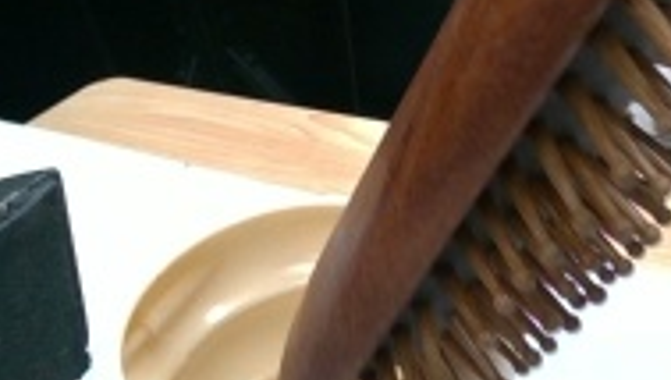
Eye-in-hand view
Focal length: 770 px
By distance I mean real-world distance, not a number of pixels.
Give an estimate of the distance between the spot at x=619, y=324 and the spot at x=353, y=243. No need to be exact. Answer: 21 cm.
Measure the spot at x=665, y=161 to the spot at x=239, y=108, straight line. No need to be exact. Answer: 45 cm.
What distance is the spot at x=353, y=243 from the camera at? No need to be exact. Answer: 11 cm.
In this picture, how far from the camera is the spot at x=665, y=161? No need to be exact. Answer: 10 cm.
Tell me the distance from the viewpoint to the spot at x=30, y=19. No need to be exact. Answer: 129 cm.
